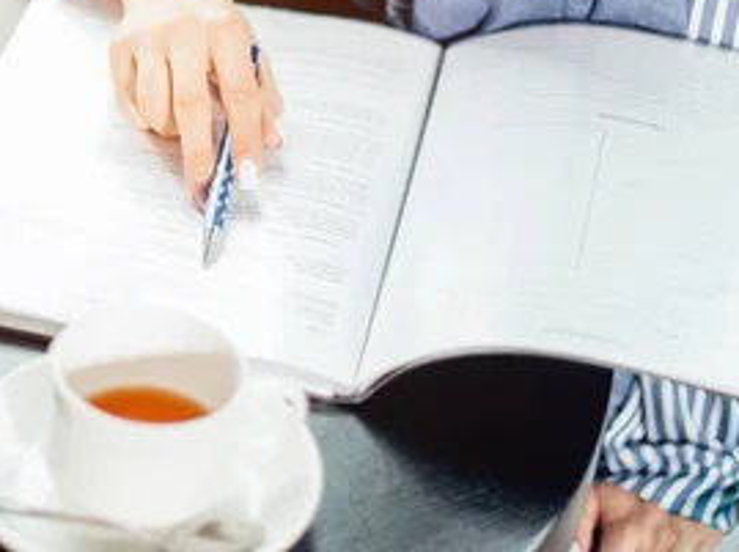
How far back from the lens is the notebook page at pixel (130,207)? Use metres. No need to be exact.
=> 1.10 m
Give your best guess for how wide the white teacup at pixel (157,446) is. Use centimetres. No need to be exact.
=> 10 cm
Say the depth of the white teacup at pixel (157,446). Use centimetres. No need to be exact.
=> 88 cm
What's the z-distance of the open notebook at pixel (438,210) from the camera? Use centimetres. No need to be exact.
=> 110 cm
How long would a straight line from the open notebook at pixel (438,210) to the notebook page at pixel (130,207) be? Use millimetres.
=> 148 mm
